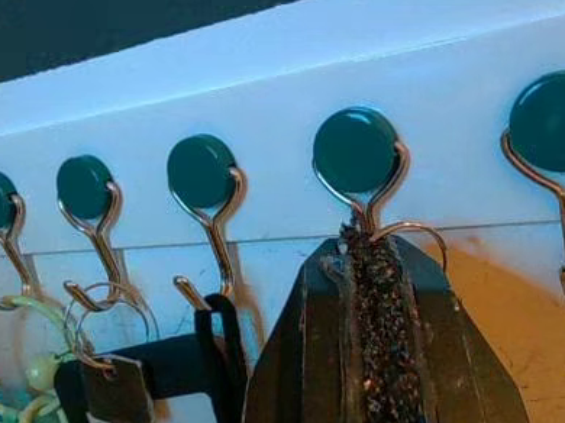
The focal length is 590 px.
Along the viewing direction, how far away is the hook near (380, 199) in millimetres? 126mm.
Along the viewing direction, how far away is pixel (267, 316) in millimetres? 152mm.
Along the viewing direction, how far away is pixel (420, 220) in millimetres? 123mm.
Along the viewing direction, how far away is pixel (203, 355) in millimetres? 154mm.
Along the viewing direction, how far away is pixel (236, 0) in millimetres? 135mm.
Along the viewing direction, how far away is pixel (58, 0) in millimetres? 161mm.
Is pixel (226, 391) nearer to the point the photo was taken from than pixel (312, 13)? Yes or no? No.
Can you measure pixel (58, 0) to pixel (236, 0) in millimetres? 59mm.
